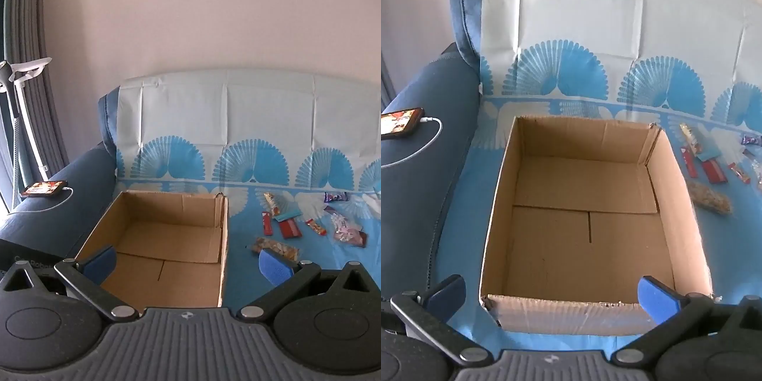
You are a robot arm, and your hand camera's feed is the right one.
**What's the depth of the open cardboard box @ (582, 224) in this frame?
1) 9.6 cm
2) 20.8 cm
3) 98.7 cm
4) 45.3 cm**
4)

**Which lies at a shorter distance from the camera: the phone @ (384, 124) or the point at (486, 81)?
1) the phone @ (384, 124)
2) the point at (486, 81)**
1)

**Tell me which of the dark blue armrest @ (393, 196) and the point at (714, 236) is more distant from the lens.
1) the dark blue armrest @ (393, 196)
2) the point at (714, 236)**
2)

**Which has the larger distance to the camera, the point at (447, 344) or the point at (411, 153)?
1) the point at (411, 153)
2) the point at (447, 344)**
1)

**Tell me if the point at (507, 39) is beyond 90 cm from the camera.
1) Yes
2) No**
2)

**What is the distance between the camera and the point at (451, 10)?
1) 100.6 cm
2) 192.1 cm
3) 52.7 cm
4) 27.6 cm**
3)

**Range to the point at (560, 143)?
1) 29.3 cm
2) 93.9 cm
3) 52.4 cm
4) 168.3 cm**
3)

